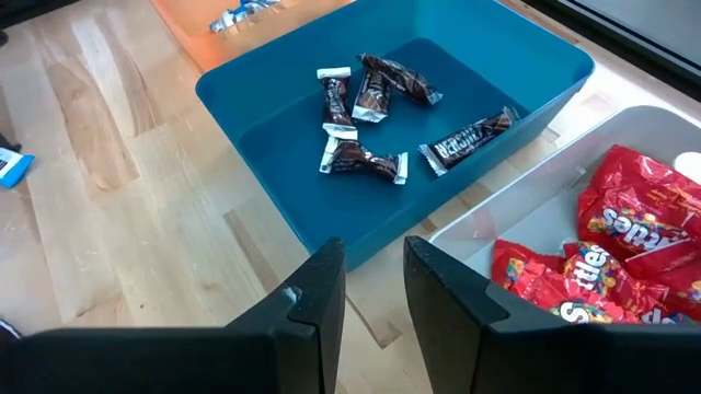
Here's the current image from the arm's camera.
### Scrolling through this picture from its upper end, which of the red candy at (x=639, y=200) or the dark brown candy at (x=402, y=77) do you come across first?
the dark brown candy

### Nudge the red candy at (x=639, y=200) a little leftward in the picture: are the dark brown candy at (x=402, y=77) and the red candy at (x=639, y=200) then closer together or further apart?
closer together

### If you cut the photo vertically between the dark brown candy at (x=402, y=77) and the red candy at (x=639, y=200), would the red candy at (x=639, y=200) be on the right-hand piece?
yes

